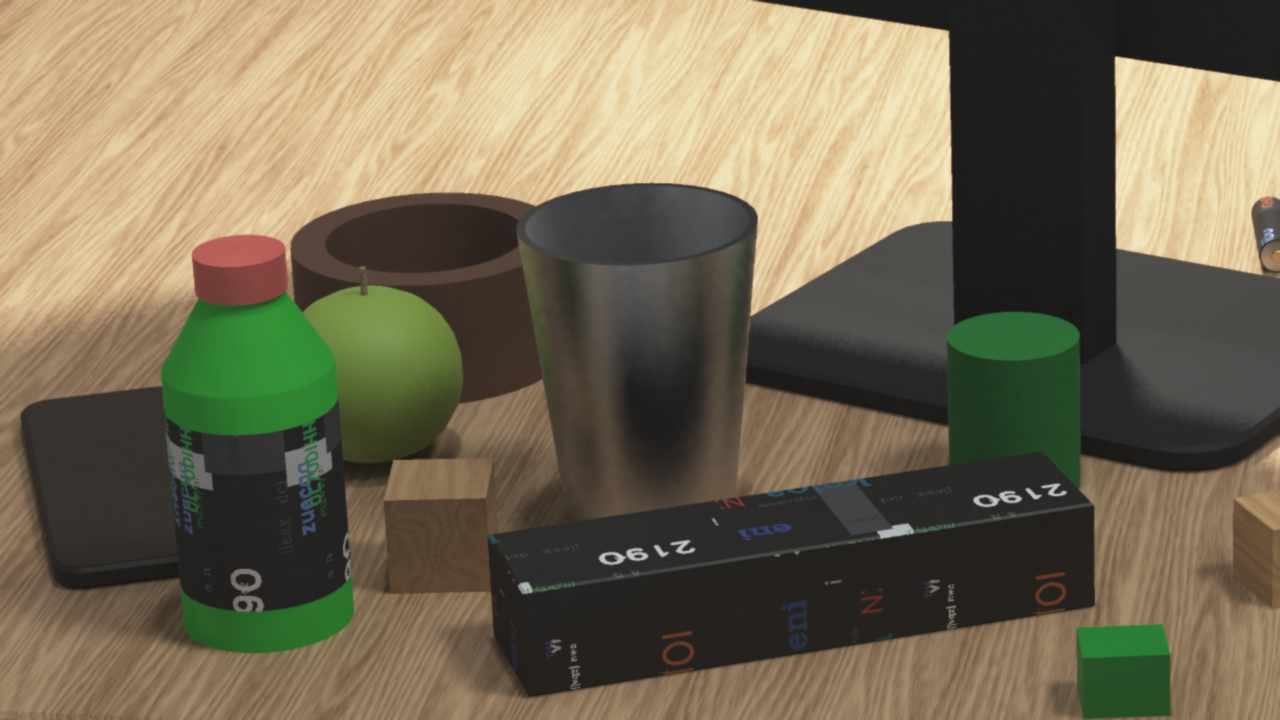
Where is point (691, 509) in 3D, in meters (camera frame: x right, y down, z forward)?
(0.017, 0.049, 1.383)

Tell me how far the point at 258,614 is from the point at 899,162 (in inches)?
20.32

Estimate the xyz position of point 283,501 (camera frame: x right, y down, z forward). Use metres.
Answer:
(-0.115, 0.045, 1.366)

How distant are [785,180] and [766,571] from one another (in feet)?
1.525

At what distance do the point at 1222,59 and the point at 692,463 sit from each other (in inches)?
9.90

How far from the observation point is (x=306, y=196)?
1.800 meters

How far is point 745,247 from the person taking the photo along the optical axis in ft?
4.625

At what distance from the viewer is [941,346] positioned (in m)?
1.581

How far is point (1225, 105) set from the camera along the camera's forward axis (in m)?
1.858

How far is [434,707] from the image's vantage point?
4.398 feet

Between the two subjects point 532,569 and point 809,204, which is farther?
point 809,204

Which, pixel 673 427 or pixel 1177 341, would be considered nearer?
pixel 673 427

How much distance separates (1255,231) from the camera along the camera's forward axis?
168.4 cm

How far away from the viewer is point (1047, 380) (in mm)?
1448

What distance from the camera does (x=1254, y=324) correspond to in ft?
5.208

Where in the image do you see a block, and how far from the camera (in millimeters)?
[1123, 671], 1307 millimeters

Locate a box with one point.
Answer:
[790,572]

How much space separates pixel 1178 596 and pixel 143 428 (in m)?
0.392
